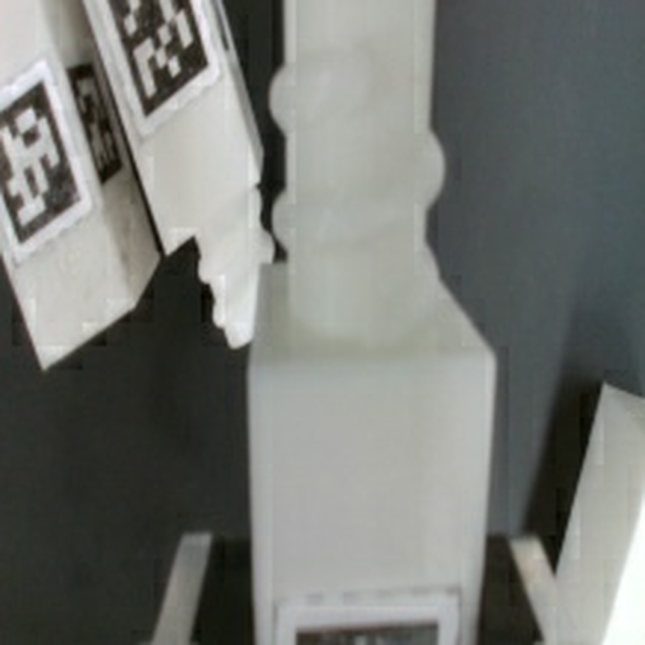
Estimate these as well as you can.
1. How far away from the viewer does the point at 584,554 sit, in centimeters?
19.2cm
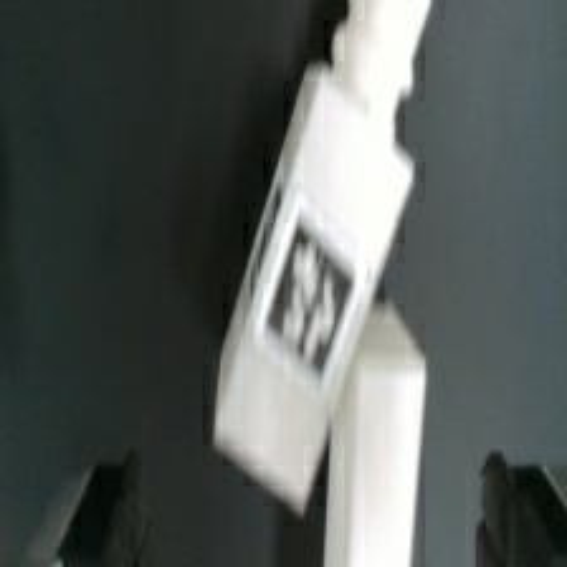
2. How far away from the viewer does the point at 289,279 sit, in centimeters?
11.3cm
